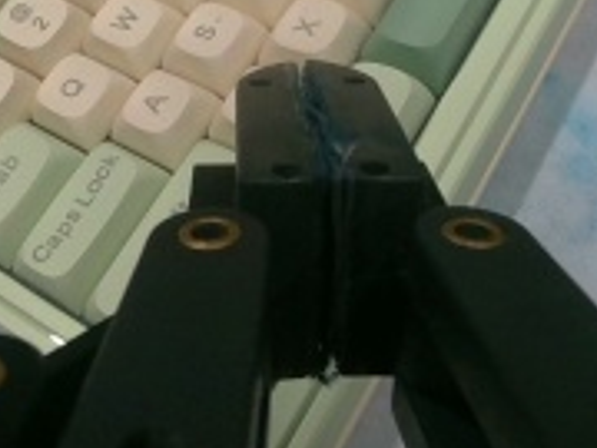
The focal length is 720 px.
Give me the depth of the surface at [48, 61]. Answer: 15.1 centimetres.
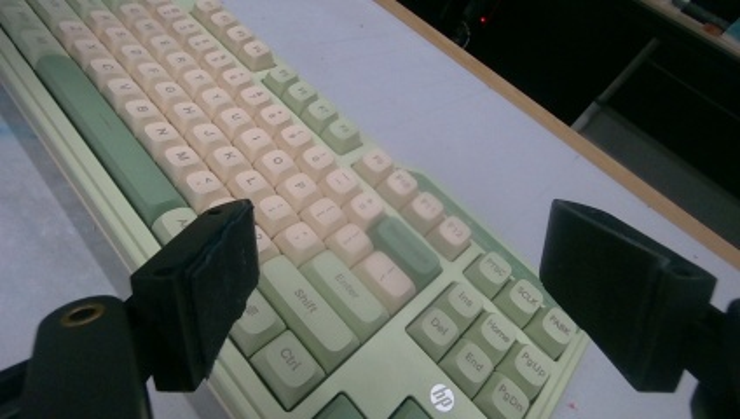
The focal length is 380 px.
Give me the depth of the surface at [156, 330]. Answer: 6.5 centimetres.
